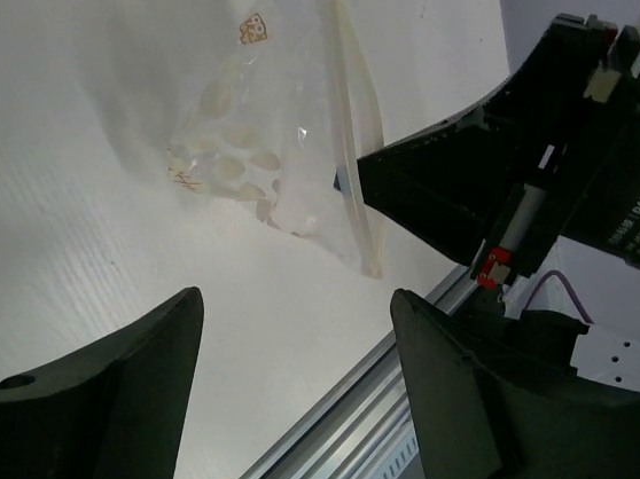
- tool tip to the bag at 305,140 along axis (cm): 9
